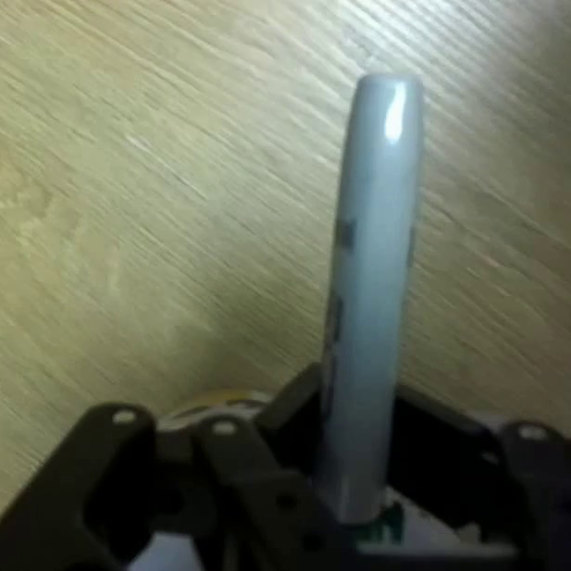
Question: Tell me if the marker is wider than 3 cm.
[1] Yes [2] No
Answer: [2] No

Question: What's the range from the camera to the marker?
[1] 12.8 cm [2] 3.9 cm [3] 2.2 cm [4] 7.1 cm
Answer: [1] 12.8 cm

